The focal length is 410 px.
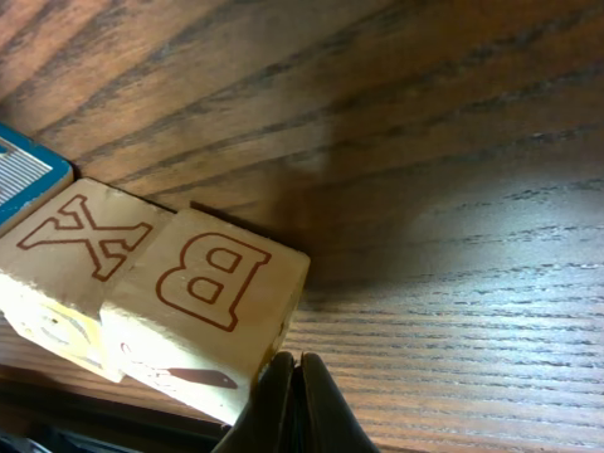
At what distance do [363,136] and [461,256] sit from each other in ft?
0.098

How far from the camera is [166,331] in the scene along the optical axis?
2.85 inches

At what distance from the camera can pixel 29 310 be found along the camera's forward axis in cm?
8.6

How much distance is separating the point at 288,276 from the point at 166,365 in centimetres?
2.9

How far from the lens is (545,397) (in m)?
0.096

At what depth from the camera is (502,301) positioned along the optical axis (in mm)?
81

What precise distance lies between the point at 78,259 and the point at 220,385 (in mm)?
40

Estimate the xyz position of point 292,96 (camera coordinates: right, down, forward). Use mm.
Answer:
(-2, -21, 66)

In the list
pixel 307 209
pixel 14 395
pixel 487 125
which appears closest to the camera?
pixel 487 125

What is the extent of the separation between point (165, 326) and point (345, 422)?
35mm

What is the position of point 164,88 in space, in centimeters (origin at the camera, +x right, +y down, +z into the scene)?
(-2.5, -2.5, 7.3)

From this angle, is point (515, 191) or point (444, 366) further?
point (444, 366)

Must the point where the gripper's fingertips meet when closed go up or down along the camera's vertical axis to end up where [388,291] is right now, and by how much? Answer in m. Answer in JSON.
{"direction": "up", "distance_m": 0.020}

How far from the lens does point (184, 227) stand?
0.289ft

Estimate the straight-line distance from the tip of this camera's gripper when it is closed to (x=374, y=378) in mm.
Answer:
31

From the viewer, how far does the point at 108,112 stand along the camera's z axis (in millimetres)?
82

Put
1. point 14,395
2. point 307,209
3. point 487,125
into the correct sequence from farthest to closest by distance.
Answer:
point 14,395 > point 307,209 > point 487,125

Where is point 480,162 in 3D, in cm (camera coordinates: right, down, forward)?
(2.7, -1.0, 6.3)

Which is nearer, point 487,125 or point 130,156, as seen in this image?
point 487,125

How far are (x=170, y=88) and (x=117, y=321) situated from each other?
0.143ft

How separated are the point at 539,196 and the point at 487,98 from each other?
19mm

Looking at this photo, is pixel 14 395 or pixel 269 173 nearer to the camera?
pixel 269 173

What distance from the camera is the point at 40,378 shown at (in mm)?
248

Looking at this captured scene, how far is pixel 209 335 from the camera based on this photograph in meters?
0.073

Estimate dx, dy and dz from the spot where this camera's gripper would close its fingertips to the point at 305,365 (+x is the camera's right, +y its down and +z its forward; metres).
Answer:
(0.003, -0.006, -0.011)

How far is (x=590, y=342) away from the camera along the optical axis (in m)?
0.080

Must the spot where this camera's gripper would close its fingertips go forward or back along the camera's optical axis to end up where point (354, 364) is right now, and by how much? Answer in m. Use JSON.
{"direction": "forward", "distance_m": 0.019}
